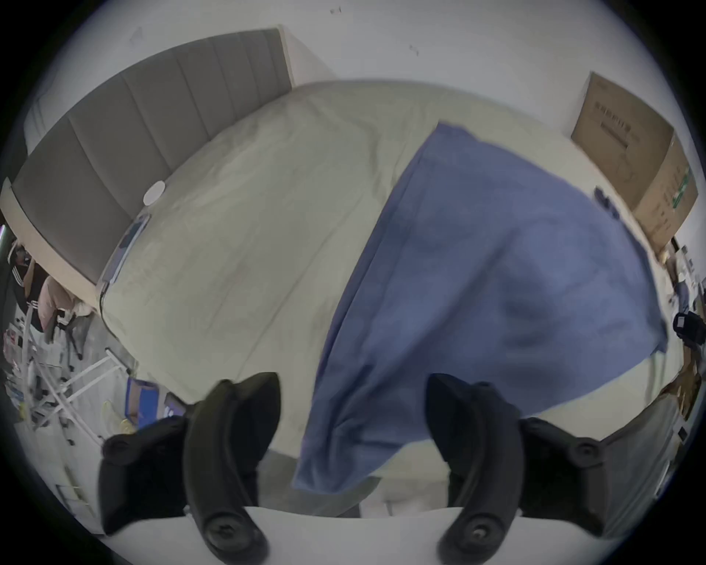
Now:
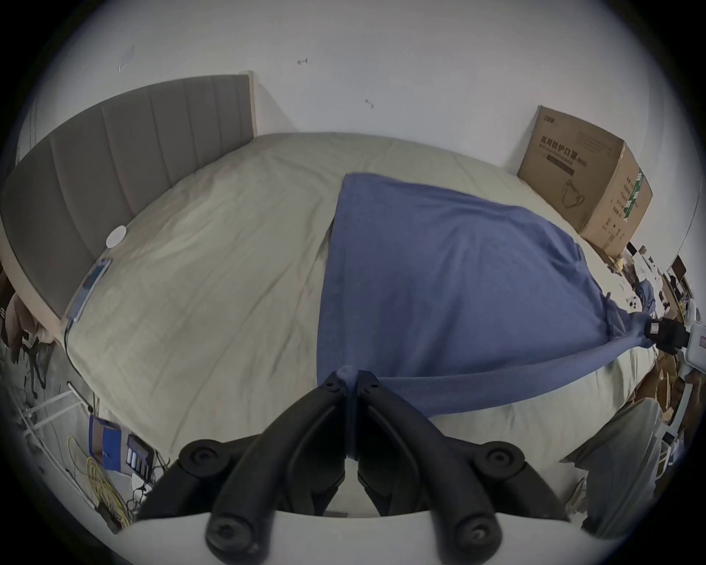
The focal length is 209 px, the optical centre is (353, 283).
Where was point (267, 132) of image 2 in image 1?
[305, 81]
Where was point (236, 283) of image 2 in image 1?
[299, 218]
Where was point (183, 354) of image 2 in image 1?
[238, 299]
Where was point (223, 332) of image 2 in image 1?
[287, 271]
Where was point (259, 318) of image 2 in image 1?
[331, 255]
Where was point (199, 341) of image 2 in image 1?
[258, 283]
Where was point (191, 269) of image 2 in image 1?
[243, 209]
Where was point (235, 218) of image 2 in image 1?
[289, 156]
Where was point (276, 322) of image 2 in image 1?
[351, 259]
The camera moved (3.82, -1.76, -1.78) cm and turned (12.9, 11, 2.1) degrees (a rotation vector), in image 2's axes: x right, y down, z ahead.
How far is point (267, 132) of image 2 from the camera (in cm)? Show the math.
In image 1: (305, 81)
Lens distortion: too large to triangulate
Estimated depth ~ 87.1 cm
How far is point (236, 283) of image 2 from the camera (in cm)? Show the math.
In image 1: (299, 218)
Lens distortion: too large to triangulate
Estimated depth ~ 21.5 cm
